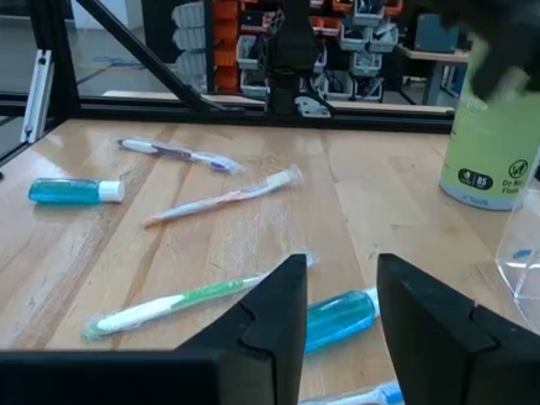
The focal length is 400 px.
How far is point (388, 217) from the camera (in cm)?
44.8
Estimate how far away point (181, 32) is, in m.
2.64
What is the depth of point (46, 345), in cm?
26.7
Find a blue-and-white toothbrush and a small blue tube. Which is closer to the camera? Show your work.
Blue-and-white toothbrush: at (384, 395), depth ≈ 24.9 cm
Small blue tube: at (340, 316), depth ≈ 29.2 cm
Compare the depths: 24.9 < 29.2
Closer: blue-and-white toothbrush
